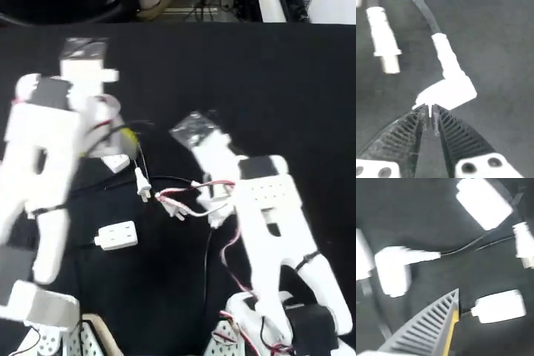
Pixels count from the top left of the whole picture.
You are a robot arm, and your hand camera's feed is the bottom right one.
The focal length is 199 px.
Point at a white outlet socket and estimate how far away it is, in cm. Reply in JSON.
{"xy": [499, 307], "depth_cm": 24.2}
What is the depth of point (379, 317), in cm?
25.9
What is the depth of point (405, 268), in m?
0.217
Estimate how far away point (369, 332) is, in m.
0.266
